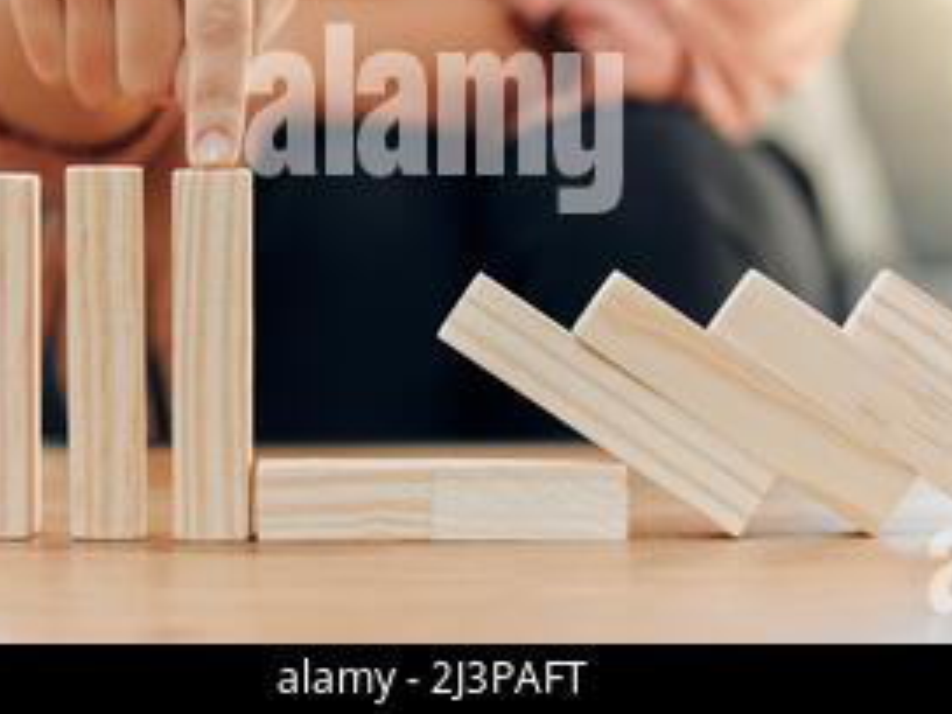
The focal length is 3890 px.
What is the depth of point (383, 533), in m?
0.783
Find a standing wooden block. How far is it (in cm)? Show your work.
Location: (106, 355)
Endpoints: (103, 169), (110, 540)
Apparent span = √((110 − 103)² + (540 − 169)²) = 371 px
Real span ≈ 7.5 cm
Distance from the camera = focal length × real span / apparent span = 3890 × 7.5 / 371 = 78.6 cm
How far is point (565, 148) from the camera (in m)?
1.161
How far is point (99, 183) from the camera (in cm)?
78.2
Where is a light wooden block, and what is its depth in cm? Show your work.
Location: (439, 502)
Endpoints: (257, 498), (628, 502)
Apparent span = √((628 − 257)² + (502 − 498)²) = 371 px
Real span ≈ 7.5 cm
Distance from the camera = focal length × real span / apparent span = 3890 × 7.5 / 371 = 78.6 cm
